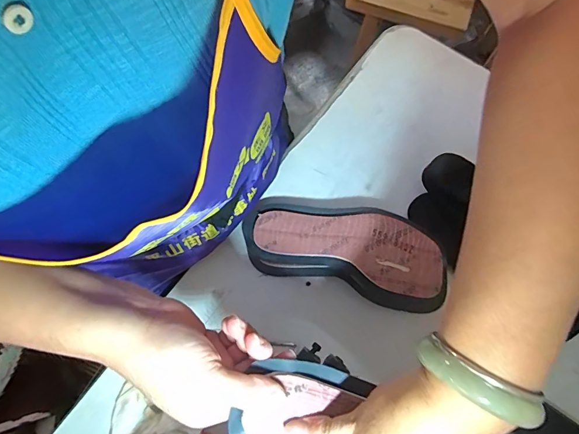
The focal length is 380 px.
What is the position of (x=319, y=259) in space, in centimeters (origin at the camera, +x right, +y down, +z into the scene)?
(3.8, 5.3, 46.5)

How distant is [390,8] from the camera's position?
1.003 m

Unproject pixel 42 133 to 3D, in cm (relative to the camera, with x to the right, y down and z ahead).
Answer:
(-11.2, -3.8, 18.3)

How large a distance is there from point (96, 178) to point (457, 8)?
1039mm

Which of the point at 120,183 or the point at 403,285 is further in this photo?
the point at 403,285

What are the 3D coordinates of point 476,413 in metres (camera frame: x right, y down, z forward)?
(0.096, 0.100, 0.189)

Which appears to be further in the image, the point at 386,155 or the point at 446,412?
the point at 386,155

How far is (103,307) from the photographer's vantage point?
0.261 meters

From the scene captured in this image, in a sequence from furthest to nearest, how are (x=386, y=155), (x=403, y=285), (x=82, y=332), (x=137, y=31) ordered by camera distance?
(x=386, y=155)
(x=403, y=285)
(x=82, y=332)
(x=137, y=31)

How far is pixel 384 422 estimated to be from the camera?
0.717ft

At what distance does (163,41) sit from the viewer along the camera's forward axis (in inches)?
7.05

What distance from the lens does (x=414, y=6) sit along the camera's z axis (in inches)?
39.51

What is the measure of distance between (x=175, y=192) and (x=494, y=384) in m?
0.234

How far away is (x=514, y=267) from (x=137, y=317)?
228 mm

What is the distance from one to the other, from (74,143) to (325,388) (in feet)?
0.744

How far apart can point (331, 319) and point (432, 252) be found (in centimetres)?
15.0

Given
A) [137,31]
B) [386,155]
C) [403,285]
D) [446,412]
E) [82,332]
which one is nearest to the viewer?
[137,31]

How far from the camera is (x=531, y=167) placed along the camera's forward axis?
16.9cm

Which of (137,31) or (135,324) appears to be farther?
(135,324)

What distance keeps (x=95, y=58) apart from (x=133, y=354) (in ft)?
0.574

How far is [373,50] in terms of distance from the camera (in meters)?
0.581

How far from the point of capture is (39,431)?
100.2 centimetres

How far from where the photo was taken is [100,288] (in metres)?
0.281
